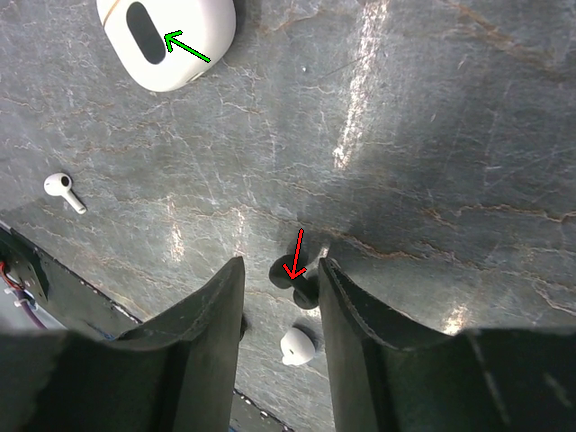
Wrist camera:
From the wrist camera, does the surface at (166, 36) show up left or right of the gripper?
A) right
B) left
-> B)
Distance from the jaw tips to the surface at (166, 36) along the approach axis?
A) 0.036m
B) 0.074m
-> A)
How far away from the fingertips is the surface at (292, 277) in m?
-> 0.008m
